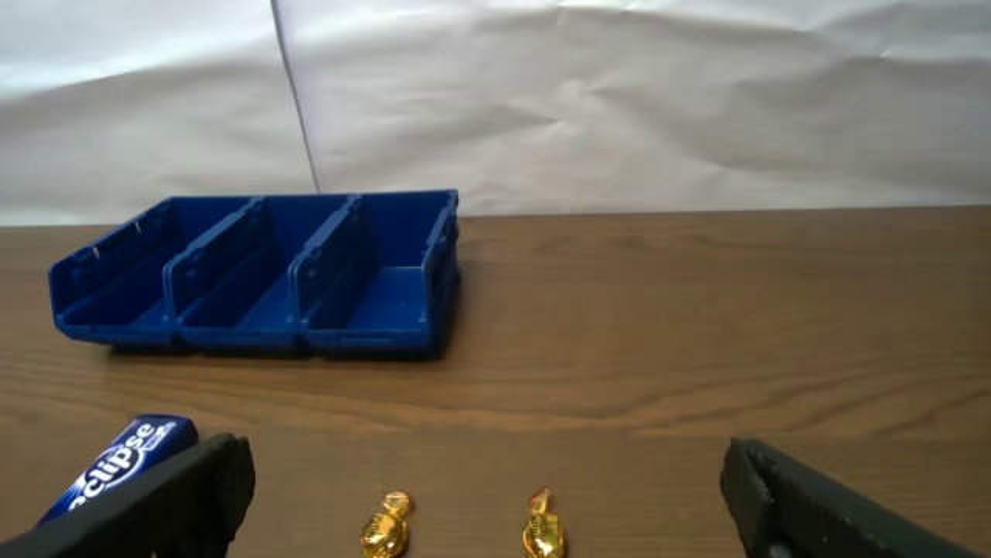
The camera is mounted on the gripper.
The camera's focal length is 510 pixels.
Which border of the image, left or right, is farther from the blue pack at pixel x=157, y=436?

right

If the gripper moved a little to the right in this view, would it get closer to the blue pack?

no

